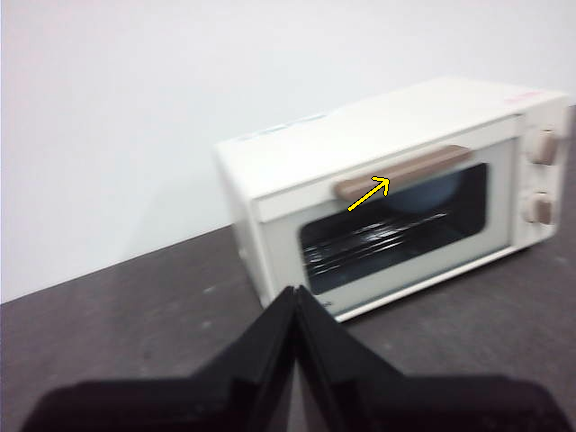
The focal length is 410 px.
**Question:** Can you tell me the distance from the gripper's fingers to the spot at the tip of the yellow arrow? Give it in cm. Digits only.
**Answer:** 26.8

